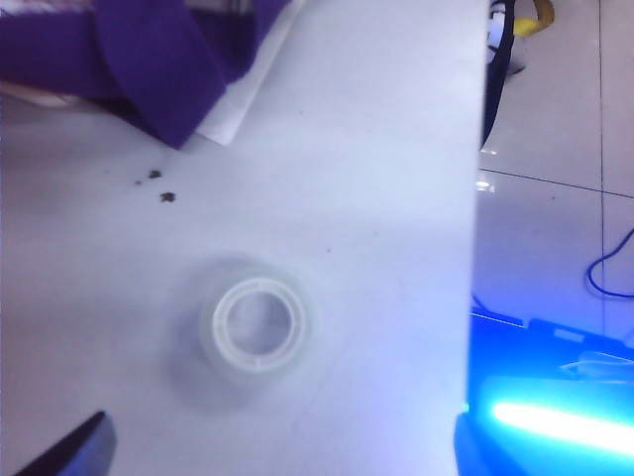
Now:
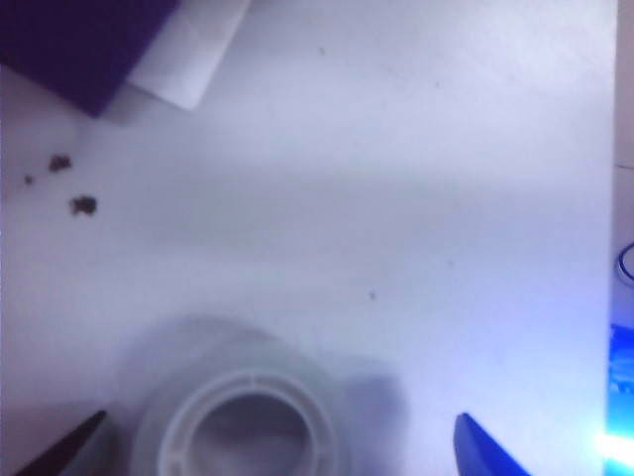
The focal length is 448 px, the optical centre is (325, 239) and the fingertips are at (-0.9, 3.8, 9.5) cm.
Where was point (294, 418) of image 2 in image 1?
[283, 307]
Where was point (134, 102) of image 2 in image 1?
[196, 142]
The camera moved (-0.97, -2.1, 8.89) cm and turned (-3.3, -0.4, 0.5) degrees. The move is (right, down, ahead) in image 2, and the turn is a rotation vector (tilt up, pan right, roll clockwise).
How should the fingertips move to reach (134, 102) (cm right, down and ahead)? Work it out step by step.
In image 1: (196, 142)
Lens distortion: small
Without the rotation = (196, 142) rotated by (3.3, 0.4, -0.5) degrees = (197, 116)
Parallax in x = 197 - 134 = 63 px
Pixels from centre = 197 - 325 = -128 px
Depth = (focal length * move right - pixels from centre * move ahead) / parallax = (448 * (-0.97) - (-128) * 8.89) / 63 = (-434.56 - (-1137.92)) / 63 = 703.36 / 63 = 11.2 cm
Right of the camera = (x - centre x) * depth / focal length = (134 - 325) * 11.2 / 448 = -4.8 cm
Down from the camera = (y - centre y) * depth / focal length = (102 - 239) * 11.2 / 448 = -3.4 cm
From the fingertips = (right, down, depth) - fingertips = (-4.8, -3.4, 11.2) - (-0.9, 3.8, 9.5) = (-3.9, -7.2, 1.7) cm
Is that point where the fingertips would close? no
